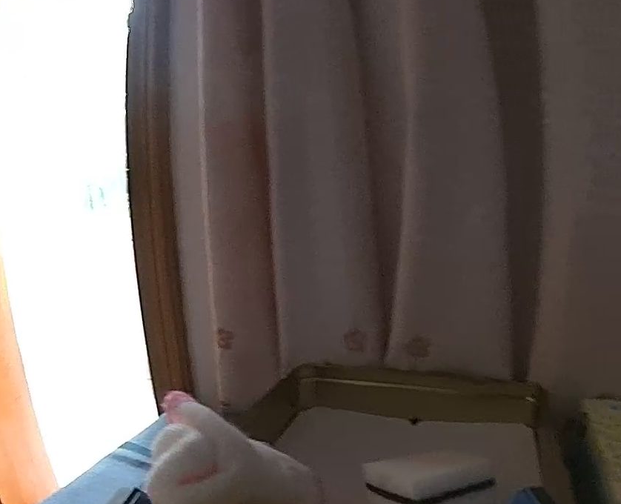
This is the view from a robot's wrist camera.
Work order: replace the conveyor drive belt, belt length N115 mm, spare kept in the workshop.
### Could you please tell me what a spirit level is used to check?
Whether a surface is level or plumb

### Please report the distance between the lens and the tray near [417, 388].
about 13 in

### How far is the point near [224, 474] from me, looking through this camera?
about 6 in

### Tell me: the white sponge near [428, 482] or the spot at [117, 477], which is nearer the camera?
the white sponge near [428, 482]

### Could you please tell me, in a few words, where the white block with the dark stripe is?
In the gold-rimmed tray

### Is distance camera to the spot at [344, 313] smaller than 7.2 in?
no

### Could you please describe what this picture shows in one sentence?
A white block with a dark stripe sits in a shallow gold-rimmed tray, with a soft white item with pink parts nearby, in front of a pale pinkish curtain beside a bright opening.

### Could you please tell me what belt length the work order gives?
The work order gives a belt length of N115 mm.

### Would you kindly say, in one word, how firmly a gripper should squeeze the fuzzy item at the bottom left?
Gently

